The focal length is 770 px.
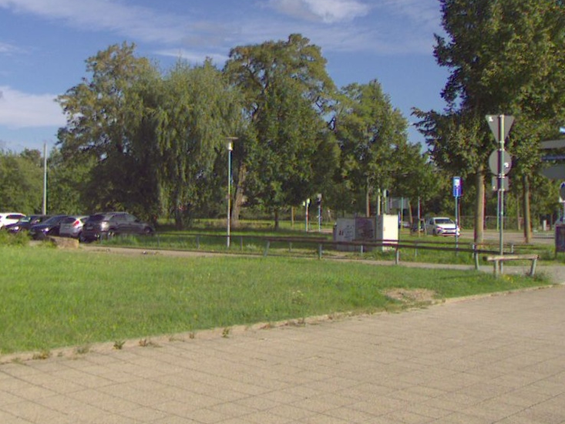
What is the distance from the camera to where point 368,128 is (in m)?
58.3

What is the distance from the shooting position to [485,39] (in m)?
29.4

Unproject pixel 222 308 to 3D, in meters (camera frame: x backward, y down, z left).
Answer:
(-9.40, 1.13, 0.74)

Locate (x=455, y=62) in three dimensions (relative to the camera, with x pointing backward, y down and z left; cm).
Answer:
(-3206, -563, -654)

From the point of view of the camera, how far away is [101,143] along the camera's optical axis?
58899mm

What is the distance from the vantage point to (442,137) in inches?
1278

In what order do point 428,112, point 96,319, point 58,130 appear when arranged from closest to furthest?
point 96,319, point 428,112, point 58,130

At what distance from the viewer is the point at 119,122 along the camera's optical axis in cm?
5653

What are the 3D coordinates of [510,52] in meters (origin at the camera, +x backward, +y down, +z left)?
(-28.72, -5.28, -7.65)

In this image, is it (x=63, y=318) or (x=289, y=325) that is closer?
(x=63, y=318)

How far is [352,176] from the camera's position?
5898 centimetres

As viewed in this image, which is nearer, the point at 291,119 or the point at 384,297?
the point at 384,297

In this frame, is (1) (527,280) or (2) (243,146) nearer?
(1) (527,280)

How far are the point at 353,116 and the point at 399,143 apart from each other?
436 centimetres

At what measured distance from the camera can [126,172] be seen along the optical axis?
4922 centimetres

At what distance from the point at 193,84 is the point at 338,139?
1316cm

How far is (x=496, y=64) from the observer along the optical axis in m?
29.0

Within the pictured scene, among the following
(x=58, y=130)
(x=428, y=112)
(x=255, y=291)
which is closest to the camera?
(x=255, y=291)

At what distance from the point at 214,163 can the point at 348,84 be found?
14.8 meters

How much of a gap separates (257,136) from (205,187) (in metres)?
4.50

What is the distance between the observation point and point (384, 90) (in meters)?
61.3

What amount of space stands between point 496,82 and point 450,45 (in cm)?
339

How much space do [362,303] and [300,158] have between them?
35.8 m
